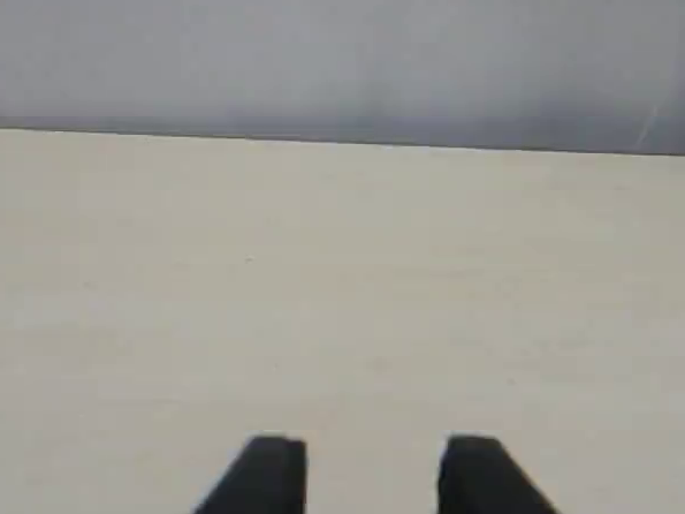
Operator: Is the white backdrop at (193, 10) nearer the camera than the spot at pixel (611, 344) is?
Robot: No
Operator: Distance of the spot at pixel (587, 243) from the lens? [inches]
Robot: 23 in
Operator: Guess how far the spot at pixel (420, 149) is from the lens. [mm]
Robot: 695 mm
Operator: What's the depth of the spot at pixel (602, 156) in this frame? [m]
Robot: 0.70 m
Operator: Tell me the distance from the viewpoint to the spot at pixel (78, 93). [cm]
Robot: 68 cm
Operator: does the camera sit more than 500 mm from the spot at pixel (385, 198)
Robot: Yes
